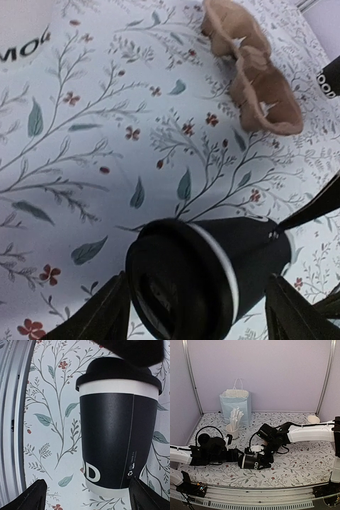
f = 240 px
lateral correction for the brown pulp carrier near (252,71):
right
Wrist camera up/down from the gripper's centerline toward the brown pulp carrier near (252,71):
up
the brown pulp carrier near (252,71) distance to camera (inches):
11
